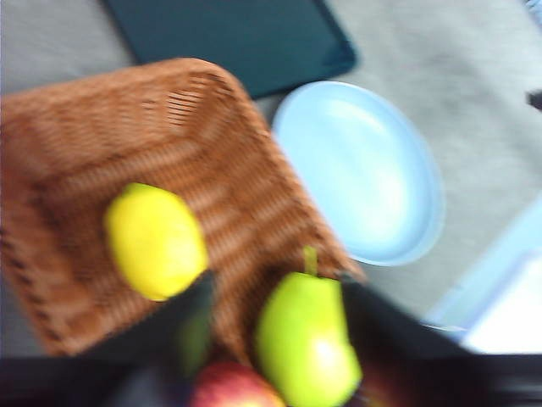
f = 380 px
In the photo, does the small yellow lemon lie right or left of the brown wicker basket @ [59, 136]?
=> right
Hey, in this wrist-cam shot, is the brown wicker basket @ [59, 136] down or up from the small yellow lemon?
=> up
